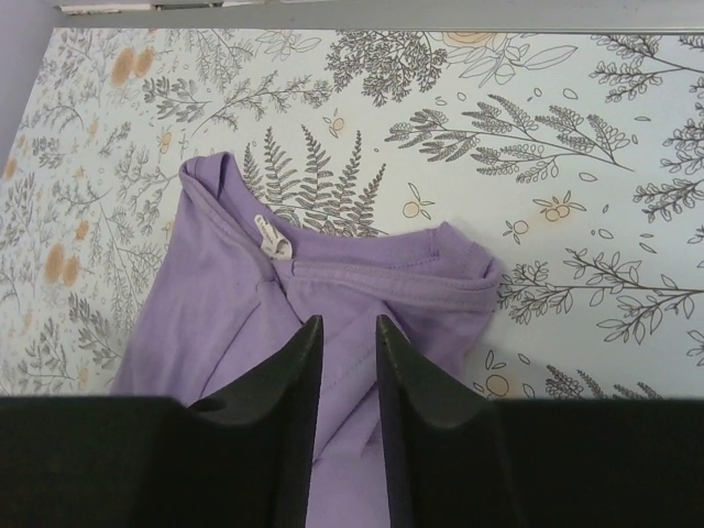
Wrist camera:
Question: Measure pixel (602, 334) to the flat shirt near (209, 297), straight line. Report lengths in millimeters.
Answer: About 215 mm

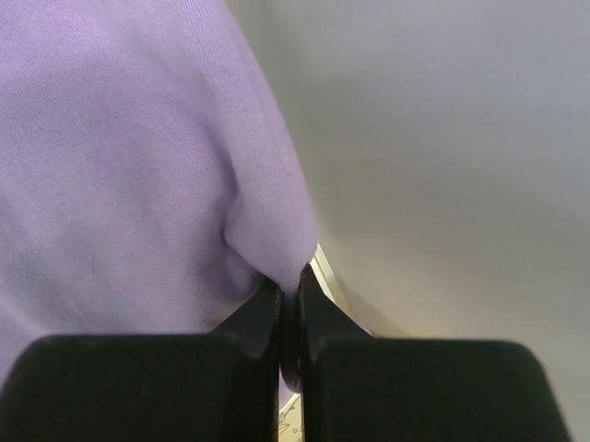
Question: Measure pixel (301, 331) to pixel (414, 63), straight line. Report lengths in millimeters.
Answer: About 92 mm

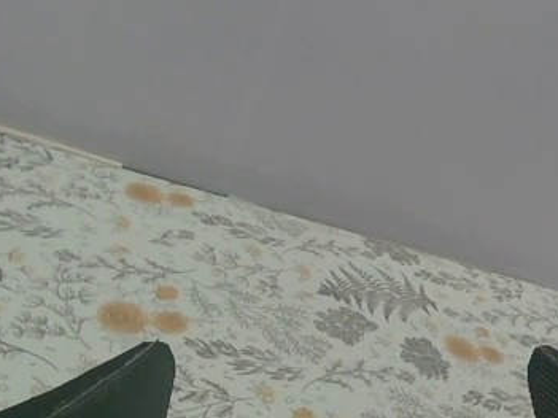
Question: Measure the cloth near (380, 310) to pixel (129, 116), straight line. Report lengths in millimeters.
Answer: About 355 mm

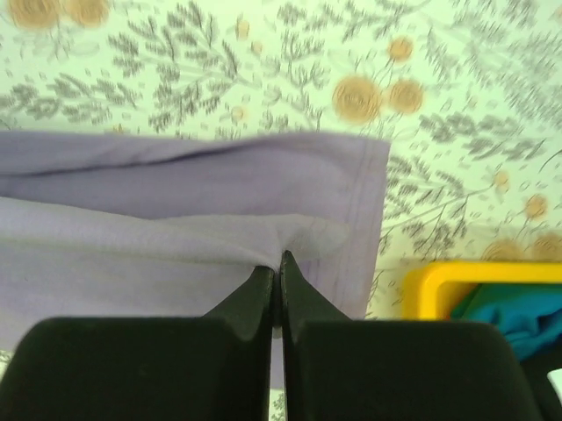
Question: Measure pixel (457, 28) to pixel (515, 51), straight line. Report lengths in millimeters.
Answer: About 52 mm

